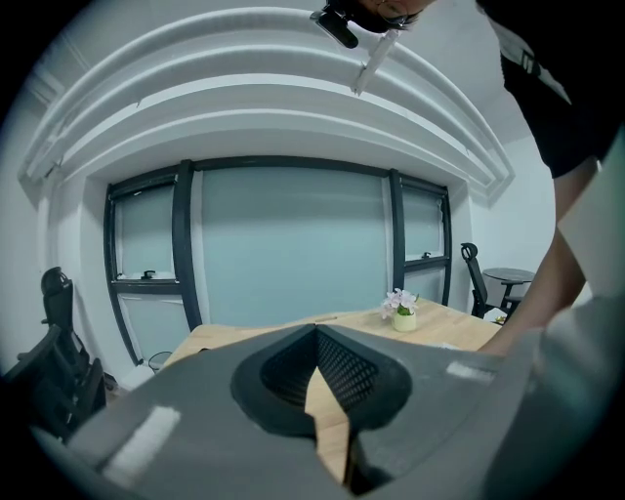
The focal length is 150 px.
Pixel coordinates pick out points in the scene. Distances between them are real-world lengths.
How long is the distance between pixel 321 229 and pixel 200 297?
100.6cm

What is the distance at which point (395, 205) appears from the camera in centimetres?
113.1

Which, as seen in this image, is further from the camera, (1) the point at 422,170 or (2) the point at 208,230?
(1) the point at 422,170

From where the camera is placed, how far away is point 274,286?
1002 millimetres

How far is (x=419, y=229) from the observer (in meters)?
1.295

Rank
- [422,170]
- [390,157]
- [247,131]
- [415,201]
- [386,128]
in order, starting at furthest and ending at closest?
[415,201] > [422,170] > [390,157] > [386,128] > [247,131]

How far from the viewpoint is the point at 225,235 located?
35.76 inches

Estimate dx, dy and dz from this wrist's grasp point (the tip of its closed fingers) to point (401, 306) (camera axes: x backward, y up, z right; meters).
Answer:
(-0.437, -0.178, 0.365)

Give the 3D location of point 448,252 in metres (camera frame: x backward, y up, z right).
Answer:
(-1.353, -0.012, 1.564)

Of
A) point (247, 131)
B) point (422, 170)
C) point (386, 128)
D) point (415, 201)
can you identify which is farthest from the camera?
point (415, 201)

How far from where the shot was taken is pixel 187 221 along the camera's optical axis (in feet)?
2.614

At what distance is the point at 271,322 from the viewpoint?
3.308ft

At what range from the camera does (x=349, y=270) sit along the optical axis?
1.126 metres

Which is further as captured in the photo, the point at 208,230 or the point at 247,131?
the point at 208,230

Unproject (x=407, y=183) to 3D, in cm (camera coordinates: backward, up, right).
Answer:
(-115.4, 63.3, 86.9)

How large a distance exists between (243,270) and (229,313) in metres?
0.353

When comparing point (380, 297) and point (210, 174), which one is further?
point (380, 297)

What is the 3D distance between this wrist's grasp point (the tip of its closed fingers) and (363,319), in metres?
0.685

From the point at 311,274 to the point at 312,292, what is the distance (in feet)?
0.444

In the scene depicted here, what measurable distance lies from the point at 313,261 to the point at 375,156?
906 mm

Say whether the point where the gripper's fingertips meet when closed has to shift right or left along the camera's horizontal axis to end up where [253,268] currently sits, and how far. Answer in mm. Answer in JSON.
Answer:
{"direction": "left", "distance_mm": 420}

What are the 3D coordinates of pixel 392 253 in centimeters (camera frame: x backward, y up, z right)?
(-120.4, -1.8, 68.9)

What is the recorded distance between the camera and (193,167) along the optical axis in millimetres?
776

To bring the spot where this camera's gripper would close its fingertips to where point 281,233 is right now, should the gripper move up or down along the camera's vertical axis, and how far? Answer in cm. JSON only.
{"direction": "up", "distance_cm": 17.5}

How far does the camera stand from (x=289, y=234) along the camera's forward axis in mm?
1009

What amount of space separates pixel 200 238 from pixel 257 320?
710 mm

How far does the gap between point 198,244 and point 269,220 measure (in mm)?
525
